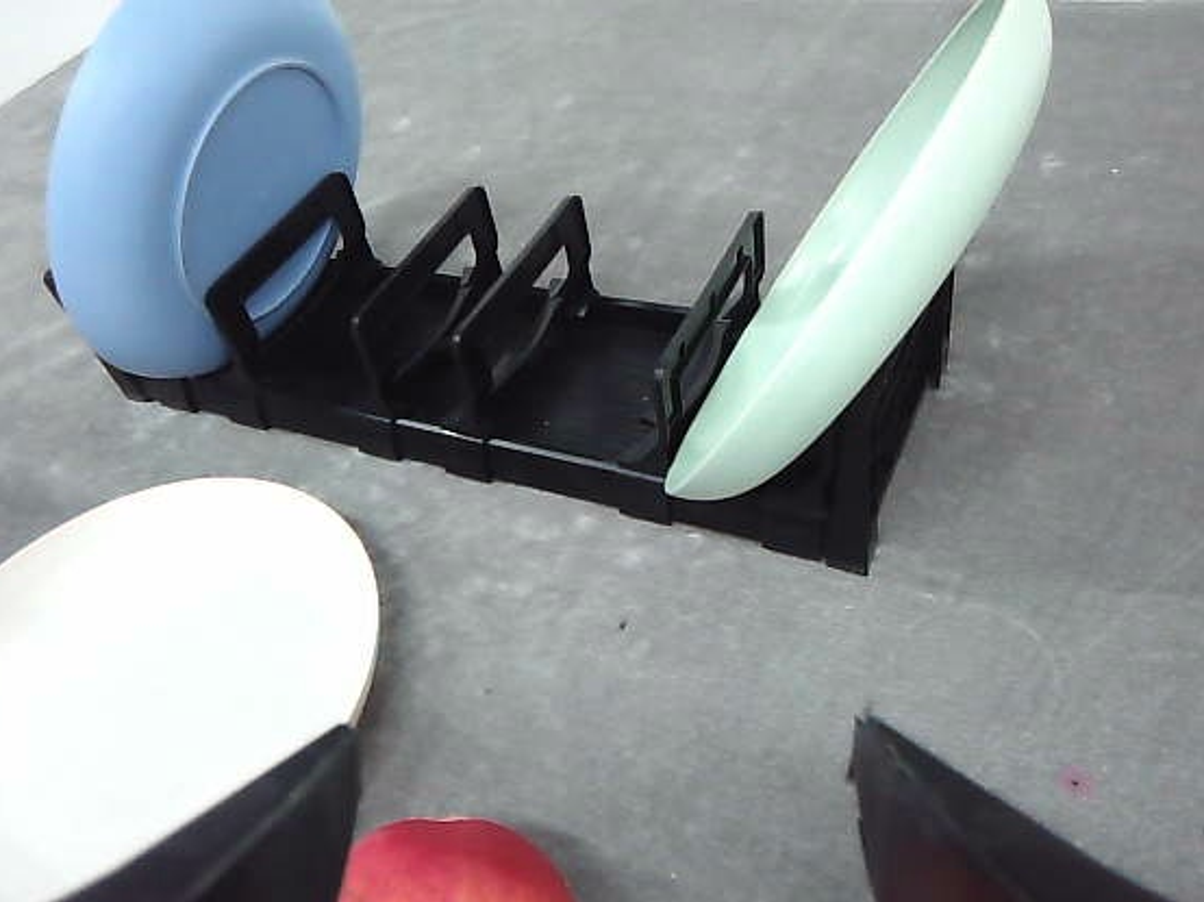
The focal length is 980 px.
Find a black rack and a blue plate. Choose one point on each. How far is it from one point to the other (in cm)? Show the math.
Black rack: pixel (485, 374), depth ≈ 40.4 cm
Blue plate: pixel (209, 109), depth ≈ 39.0 cm
Offset in the image plane ≈ 14.8 cm
Depth offset = 40.4 - 39.0 = 1.4 cm
Straight-line distance = √(offset in the image plane² + depth offset²) = √(14.8² + 1.4²) = 14.9 cm
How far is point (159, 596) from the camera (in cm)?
42.7
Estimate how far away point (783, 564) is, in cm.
37.4
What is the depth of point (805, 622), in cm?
35.5
